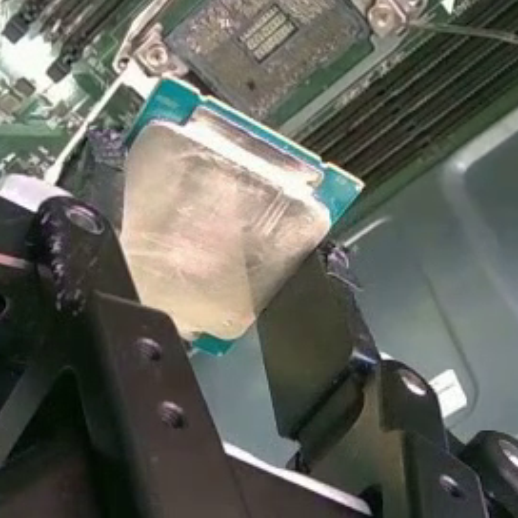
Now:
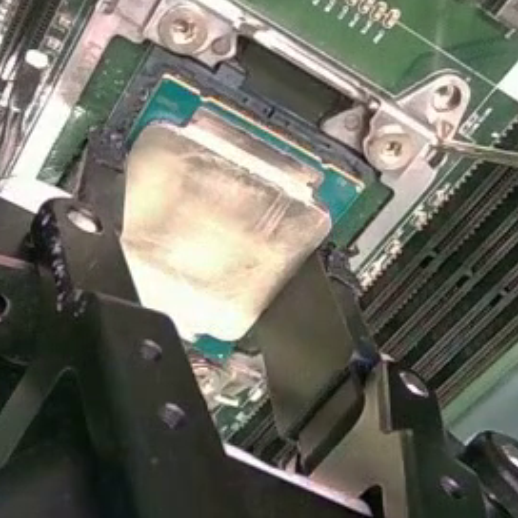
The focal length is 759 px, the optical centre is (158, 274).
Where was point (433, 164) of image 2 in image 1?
[400, 35]
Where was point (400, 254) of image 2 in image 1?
[368, 88]
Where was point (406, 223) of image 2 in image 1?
[375, 70]
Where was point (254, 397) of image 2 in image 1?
hidden
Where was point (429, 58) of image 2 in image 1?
out of view
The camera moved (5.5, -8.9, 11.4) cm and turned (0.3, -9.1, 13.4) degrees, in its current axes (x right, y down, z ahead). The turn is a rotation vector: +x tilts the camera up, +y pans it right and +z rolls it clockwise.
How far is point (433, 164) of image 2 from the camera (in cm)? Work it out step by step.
Same point in image 1: (400, 35)
Lens distortion: small
Corrected for the turn = (400, 35) rotated by (-0.3, 9.1, -13.4) degrees = (472, -42)
Disparity in y = -42 - 164 = -206 px
Pixels from centre = -42 - 274 = -316 px
Depth = (focal length · move down - pixels from centre · move ahead) / disparity = (759 · (-8.9) - (-316) · 11.4) / (-206) = (-6755.1 - (-3602.4)) / (-206) = -3152.7 / (-206) = 15.3 cm
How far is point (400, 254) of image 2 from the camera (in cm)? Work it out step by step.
Same point in image 1: (368, 88)
Lens distortion: small
Corrected for the turn = (368, 88) rotated by (-0.3, 9.1, -13.4) degrees = (451, 22)
Disparity in y = 22 - 254 = -232 px
Pixels from centre = 22 - 274 = -252 px
Depth = (focal length · move down - pixels from centre · move ahead) / disparity = (759 · (-8.9) - (-252) · 11.4) / (-232) = (-6755.1 - (-2872.8)) / (-232) = -3882.3 / (-232) = 16.7 cm
